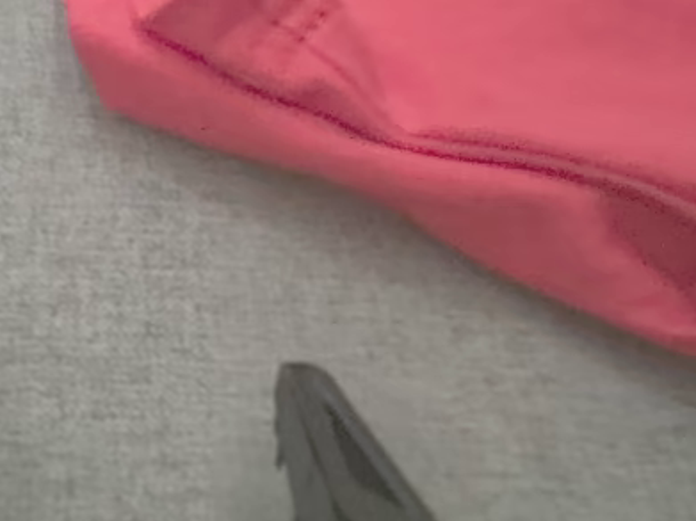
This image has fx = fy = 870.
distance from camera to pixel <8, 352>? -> ~10.5 cm
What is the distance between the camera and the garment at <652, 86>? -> ~14.8 cm
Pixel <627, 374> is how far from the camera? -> ~13.5 cm
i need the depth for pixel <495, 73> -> ~14.3 cm
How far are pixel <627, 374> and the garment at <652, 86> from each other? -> ~4.5 cm
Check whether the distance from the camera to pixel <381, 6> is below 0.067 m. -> no
